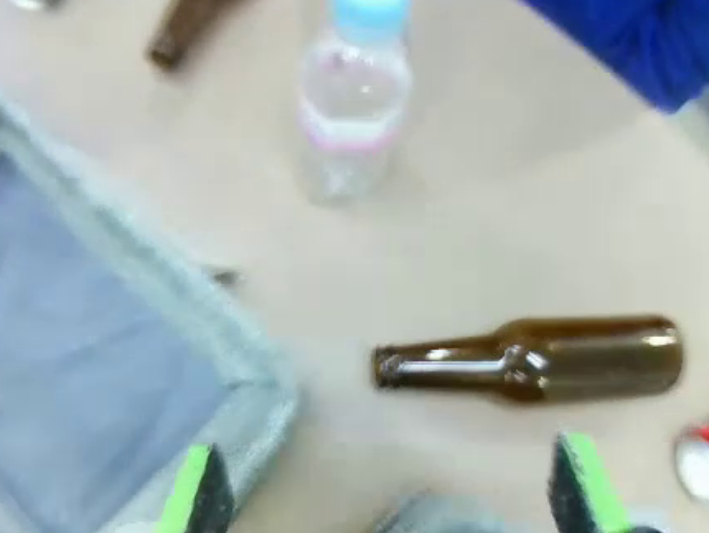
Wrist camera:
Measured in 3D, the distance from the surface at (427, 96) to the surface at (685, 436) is 305 mm.
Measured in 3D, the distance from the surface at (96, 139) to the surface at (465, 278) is 265 mm.
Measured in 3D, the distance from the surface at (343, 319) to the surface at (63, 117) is 242 mm.
